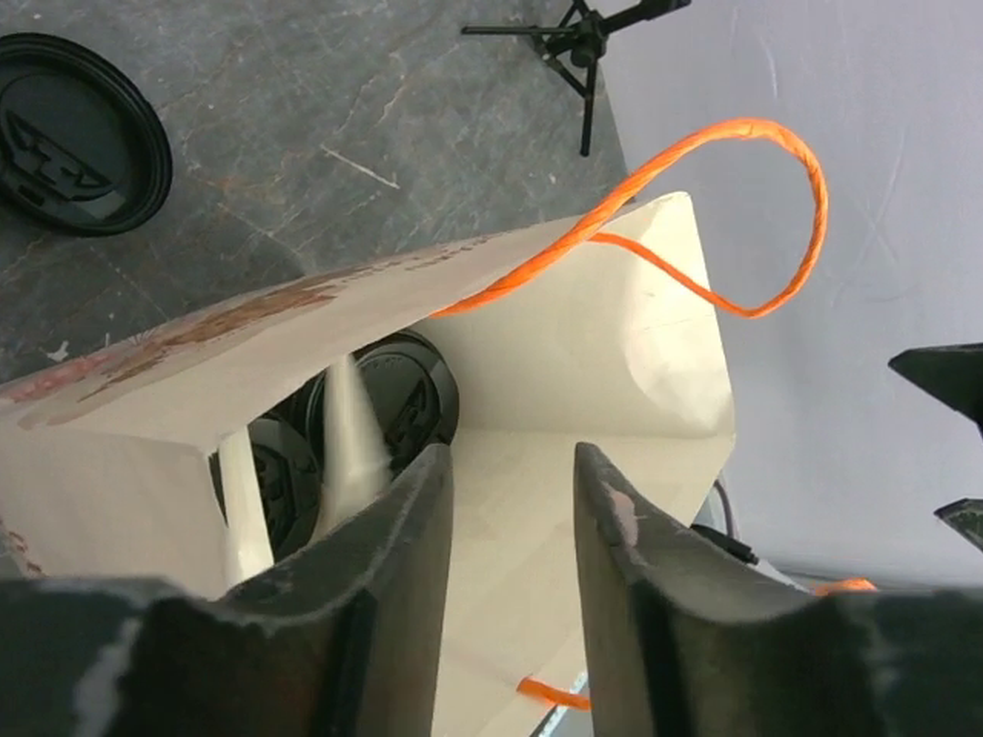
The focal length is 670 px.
Question: How far forward of the tool tip is the black lid at [59, 131], along the tool axis? Roughly is fine. Answer in a sentence.
Answer: Looking down the gripper's axis, the fingertips are behind the black lid at [59, 131] by 0.21 m.

Question: Is the black lid at [59, 131] left or right of the gripper, and by how much? Roughly is fine. Answer in a sentence.
Answer: I need to move sideways to line up with the black lid at [59, 131], and the move is 0.22 m to the left.

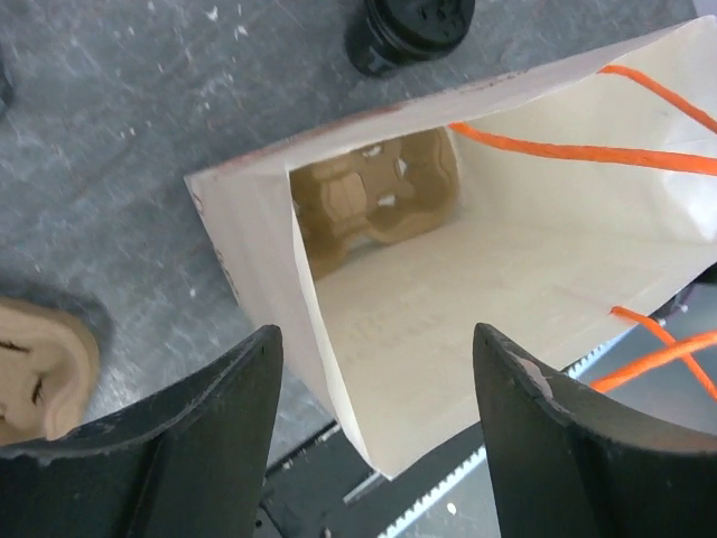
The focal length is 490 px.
Question: How far forward of the tool tip is the cream paper bag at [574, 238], along the tool axis? Roughly is fine. Answer in a sentence.
Answer: Looking down the gripper's axis, the fingertips are behind the cream paper bag by 0.17 m.

Question: Is the black cup at [404, 33] left or right of the gripper, and by how much? Roughly is fine. Answer in a sentence.
Answer: I need to move sideways to line up with the black cup at [404, 33], and the move is 0.02 m to the right.

